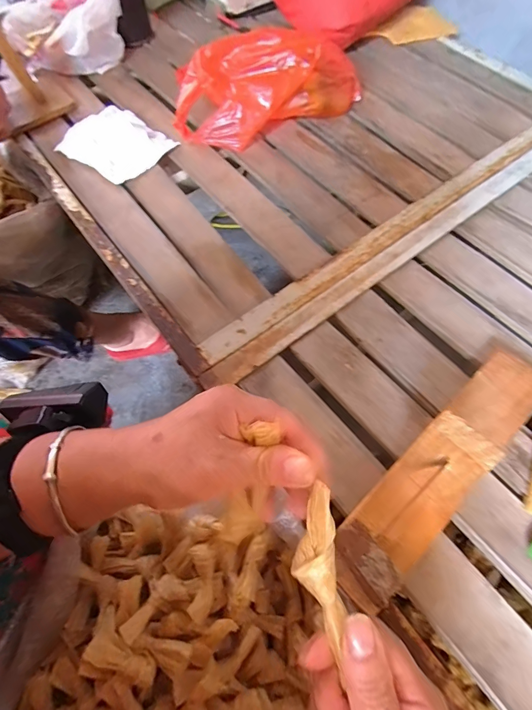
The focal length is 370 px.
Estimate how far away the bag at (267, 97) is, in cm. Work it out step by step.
Opposite edges: (174, 126), (351, 61)
Real size ≈ 29.1 cm
Size in the image = √((351 - 174)² + (126 - 61)²) = 189 px
Depth = focal length × real size / size in the image = 370 × 29.1 / 189 = 57.0 cm
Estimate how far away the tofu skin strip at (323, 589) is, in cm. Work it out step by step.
Opposite edges: (314, 482), (343, 688)
Real size ≈ 11.1 cm
Size in the image = √((343 - 314)² + (688 - 482)²) = 208 px
Depth = focal length × real size / size in the image = 370 × 11.1 / 208 = 19.7 cm
